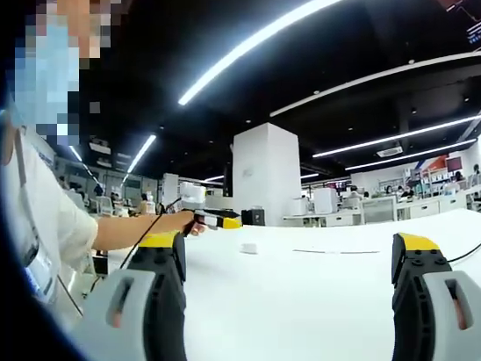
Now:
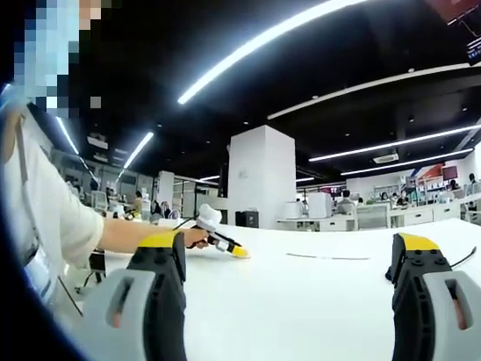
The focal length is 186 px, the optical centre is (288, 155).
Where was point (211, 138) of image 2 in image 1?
[214, 138]
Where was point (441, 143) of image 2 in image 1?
[444, 135]
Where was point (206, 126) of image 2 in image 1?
[208, 127]
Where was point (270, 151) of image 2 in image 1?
[274, 148]
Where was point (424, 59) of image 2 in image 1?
[423, 49]
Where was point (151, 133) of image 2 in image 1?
[153, 136]
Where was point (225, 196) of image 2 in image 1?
[230, 195]
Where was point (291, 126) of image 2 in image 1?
[294, 122]
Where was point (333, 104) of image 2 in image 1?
[334, 99]
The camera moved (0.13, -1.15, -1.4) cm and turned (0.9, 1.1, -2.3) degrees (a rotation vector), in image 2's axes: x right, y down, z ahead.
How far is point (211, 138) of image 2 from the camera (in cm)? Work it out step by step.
Same point in image 1: (214, 138)
Lens distortion: small
Corrected for the turn = (214, 138) rotated by (-0.9, -1.1, 2.3) degrees = (211, 138)
Parallax in x = 211 - 211 = 0 px, too small to triangulate
Depth by eye ~ 436.9 cm
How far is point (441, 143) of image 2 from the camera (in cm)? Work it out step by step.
Same point in image 1: (444, 135)
Lens distortion: too large to triangulate
Depth by eye ~ 468.7 cm
